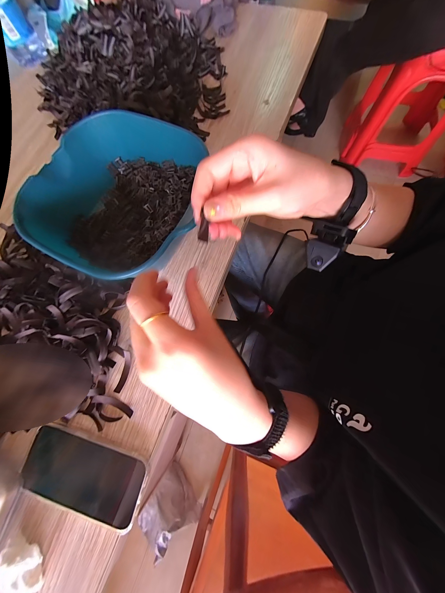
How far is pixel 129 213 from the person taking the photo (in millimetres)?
318

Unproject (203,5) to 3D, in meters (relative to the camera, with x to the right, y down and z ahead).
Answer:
(-0.038, -0.569, 0.408)

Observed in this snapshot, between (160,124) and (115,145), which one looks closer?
(160,124)

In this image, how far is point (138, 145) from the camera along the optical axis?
0.307 m

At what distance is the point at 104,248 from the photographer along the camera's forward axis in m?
0.291

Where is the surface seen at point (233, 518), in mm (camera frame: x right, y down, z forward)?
(15, 302, 284)

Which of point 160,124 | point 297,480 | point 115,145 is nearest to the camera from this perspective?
point 297,480

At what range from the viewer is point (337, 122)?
3.871ft

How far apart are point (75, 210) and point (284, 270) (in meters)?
0.402

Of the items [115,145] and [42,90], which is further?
[42,90]

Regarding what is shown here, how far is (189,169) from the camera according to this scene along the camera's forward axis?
28.8 centimetres

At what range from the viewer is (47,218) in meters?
0.276

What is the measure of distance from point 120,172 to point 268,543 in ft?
2.480

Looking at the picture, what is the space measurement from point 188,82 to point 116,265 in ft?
1.267

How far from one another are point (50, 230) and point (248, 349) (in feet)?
1.229

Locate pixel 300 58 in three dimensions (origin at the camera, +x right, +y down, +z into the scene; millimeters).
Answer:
(153, -466, 410)

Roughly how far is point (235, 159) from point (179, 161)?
176 millimetres

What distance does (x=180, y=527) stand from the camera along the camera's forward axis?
30.38 inches

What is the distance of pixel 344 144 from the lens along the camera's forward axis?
113.6cm

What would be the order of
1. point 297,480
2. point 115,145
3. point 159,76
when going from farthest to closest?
1. point 159,76
2. point 115,145
3. point 297,480

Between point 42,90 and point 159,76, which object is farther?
point 42,90

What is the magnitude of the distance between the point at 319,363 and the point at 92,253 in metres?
0.378

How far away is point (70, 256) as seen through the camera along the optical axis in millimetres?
256
